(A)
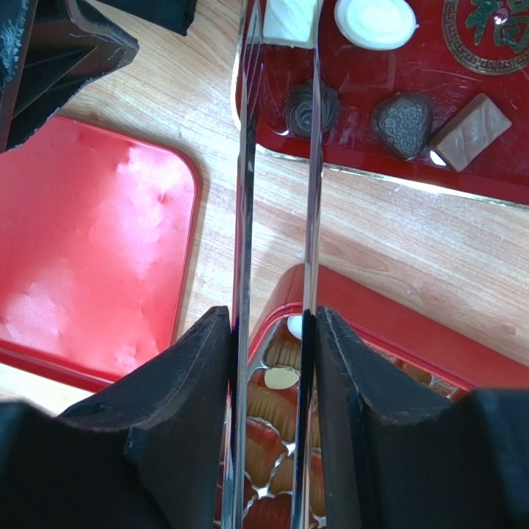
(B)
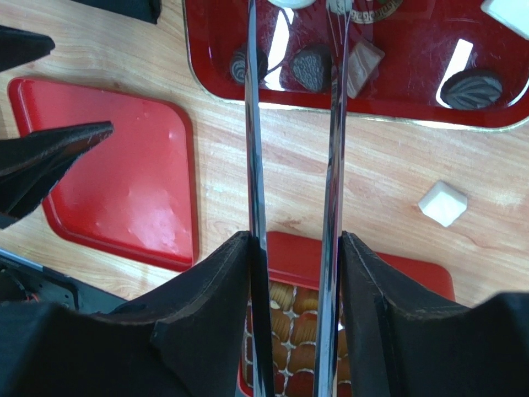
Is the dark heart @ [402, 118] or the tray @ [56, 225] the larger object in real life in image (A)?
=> The tray.
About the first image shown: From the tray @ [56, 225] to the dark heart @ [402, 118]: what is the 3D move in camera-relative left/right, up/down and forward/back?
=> 203 mm to the right, then 46 mm up, then 76 mm back.
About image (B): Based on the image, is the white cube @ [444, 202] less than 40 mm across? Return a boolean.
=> True
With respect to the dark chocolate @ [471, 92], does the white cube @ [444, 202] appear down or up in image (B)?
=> Down.
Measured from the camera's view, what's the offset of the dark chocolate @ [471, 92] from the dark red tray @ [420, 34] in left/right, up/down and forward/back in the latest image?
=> 30 mm to the right, then 39 mm down, then 7 mm back.
